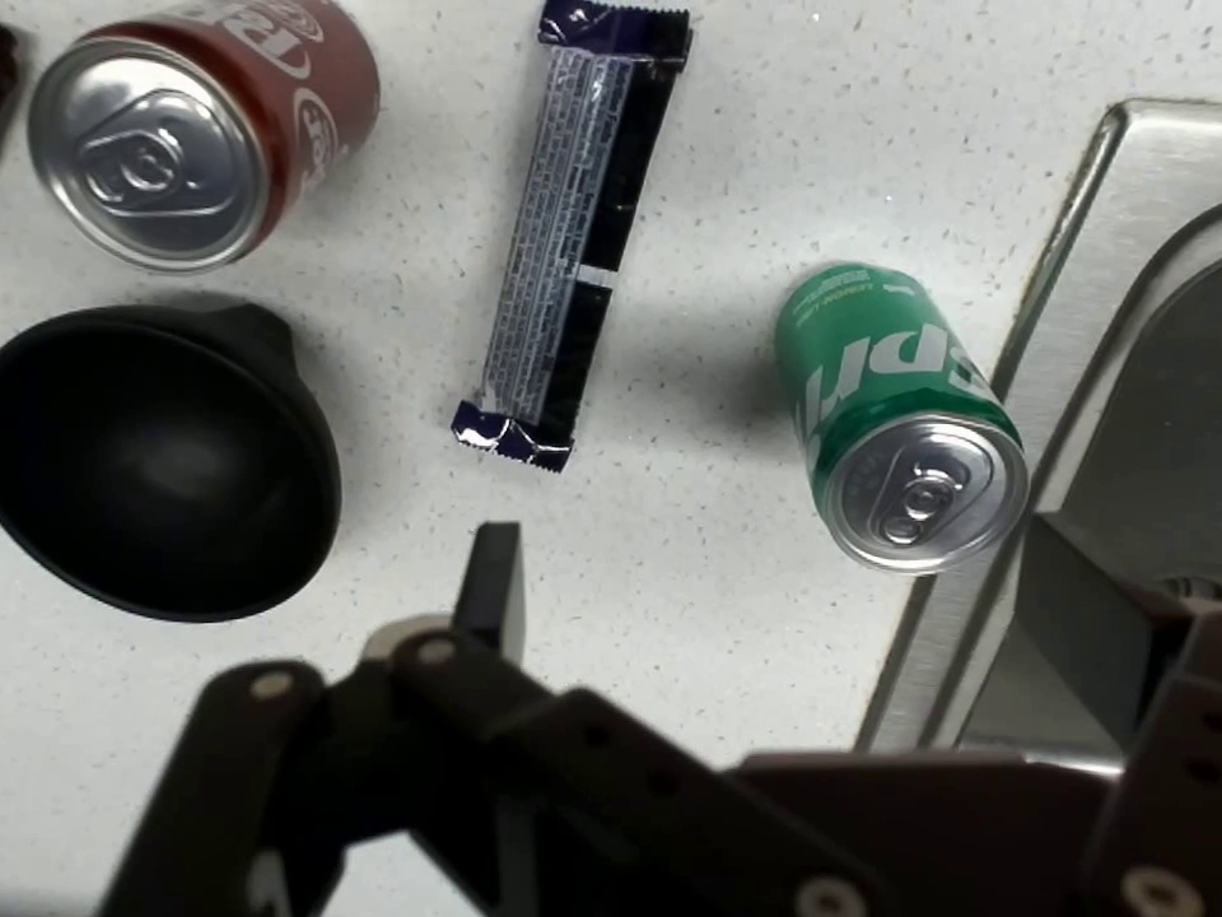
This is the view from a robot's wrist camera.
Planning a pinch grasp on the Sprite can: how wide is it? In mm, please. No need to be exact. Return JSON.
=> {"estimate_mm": 51}
